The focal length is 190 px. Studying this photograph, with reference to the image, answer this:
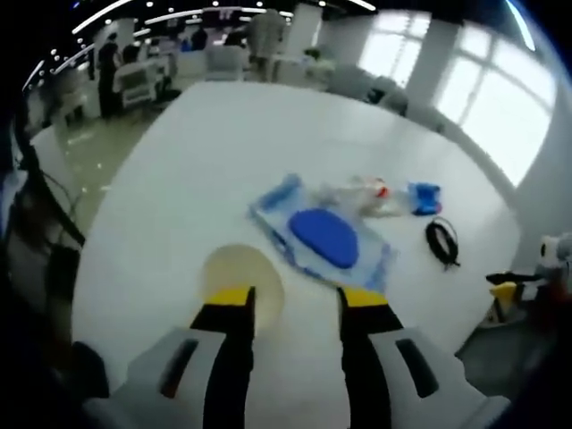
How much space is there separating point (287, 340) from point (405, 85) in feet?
11.555

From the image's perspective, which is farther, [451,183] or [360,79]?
[360,79]

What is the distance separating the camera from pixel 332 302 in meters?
0.209

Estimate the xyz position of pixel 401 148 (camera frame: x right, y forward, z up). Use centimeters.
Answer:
(41.0, 61.2, 23.1)

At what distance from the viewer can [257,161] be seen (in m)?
0.356

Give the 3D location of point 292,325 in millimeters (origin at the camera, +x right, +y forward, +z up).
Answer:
(-1, 182, -128)

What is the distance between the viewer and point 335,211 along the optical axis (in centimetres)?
29.6

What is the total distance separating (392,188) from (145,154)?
57.3 centimetres

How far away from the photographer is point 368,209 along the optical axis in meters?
0.309

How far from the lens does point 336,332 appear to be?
0.603ft

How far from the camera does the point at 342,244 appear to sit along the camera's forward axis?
256 millimetres

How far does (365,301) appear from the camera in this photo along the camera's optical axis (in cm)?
8.7

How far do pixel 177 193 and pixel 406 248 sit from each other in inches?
15.76

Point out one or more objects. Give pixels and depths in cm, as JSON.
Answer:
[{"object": "pale round cup", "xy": [239, 277], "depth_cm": 12.9}, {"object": "worktop", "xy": [214, 153], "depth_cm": 34.9}]

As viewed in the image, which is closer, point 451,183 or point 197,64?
point 451,183

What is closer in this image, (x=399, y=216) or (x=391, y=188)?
(x=399, y=216)

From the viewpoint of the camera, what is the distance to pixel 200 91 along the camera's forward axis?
61.0 centimetres

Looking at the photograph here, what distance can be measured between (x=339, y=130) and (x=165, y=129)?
514mm
